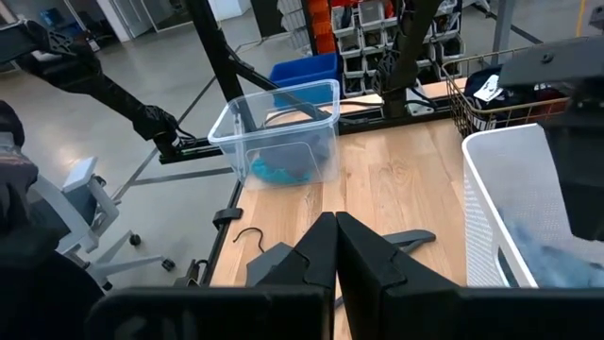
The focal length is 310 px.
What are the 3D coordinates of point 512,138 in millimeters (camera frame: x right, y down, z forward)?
(202, -32, 291)

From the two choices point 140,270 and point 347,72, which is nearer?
point 140,270

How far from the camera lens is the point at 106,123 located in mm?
3731

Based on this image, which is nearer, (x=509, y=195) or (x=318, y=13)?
(x=509, y=195)

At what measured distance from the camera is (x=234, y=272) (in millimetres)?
508

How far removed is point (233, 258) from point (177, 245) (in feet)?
4.710

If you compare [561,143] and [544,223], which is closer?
[561,143]

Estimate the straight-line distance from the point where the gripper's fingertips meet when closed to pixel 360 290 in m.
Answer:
0.040

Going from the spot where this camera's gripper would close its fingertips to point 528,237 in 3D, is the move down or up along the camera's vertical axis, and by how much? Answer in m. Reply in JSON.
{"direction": "down", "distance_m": 0.059}

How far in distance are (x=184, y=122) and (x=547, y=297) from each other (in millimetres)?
3485

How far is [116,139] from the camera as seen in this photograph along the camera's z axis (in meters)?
3.285

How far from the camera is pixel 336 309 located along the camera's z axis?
41.5 cm

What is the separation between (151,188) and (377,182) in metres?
2.216

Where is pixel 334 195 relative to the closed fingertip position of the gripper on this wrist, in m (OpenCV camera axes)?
(0.050, 0.026, 0.486)

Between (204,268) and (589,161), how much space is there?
0.525 m

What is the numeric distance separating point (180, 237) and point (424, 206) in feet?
5.457

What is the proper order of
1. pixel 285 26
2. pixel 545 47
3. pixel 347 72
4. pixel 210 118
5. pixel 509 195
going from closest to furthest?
pixel 545 47, pixel 509 195, pixel 347 72, pixel 285 26, pixel 210 118

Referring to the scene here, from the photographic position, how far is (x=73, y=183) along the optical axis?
1.226m

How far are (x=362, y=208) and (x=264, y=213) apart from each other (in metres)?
0.191

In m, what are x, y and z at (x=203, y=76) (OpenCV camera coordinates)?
(-1.334, -1.270, 4.061)

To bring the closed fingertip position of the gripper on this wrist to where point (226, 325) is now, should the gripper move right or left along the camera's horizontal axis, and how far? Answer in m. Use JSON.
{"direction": "left", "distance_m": 0.019}

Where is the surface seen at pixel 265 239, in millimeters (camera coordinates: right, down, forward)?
(-68, 121, 549)

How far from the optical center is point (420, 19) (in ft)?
1.651

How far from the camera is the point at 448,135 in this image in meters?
0.651

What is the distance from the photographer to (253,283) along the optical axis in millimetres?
471

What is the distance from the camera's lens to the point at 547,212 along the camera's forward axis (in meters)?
0.334

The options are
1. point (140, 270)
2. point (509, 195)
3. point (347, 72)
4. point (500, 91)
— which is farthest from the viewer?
point (347, 72)
